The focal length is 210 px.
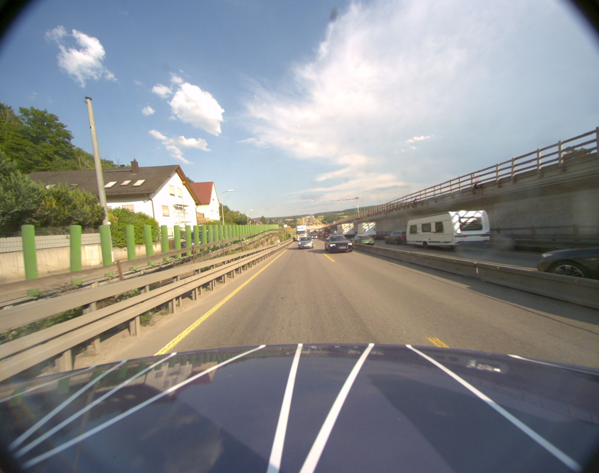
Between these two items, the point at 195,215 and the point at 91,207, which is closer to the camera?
the point at 91,207

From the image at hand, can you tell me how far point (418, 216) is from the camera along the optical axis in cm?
2911

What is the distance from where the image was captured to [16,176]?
8.90m

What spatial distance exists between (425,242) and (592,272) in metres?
12.2

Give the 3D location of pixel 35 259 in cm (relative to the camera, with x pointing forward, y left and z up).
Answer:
(969, 1222, -93)

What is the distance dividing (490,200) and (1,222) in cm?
2851

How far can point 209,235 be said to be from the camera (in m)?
10.1

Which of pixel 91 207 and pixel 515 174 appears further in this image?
pixel 515 174

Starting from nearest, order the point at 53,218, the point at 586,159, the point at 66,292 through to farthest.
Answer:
1. the point at 66,292
2. the point at 53,218
3. the point at 586,159

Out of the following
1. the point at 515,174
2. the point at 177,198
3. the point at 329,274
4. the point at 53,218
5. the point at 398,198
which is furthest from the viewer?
the point at 398,198

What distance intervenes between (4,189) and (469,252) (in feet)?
78.0

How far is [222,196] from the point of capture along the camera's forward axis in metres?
31.5

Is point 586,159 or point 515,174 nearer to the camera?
point 586,159

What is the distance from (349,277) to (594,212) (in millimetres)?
15011

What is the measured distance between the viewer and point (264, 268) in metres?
11.7

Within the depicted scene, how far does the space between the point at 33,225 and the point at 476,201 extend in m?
28.9

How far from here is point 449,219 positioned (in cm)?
1334

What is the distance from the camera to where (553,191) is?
13.0 metres

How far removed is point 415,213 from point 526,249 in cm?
1659

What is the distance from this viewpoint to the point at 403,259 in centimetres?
1046

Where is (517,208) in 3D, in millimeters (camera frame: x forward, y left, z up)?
(15650, -16138, 2253)

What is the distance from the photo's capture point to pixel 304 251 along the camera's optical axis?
21467 mm

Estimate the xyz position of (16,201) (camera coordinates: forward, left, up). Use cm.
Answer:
(862, 1163, 153)
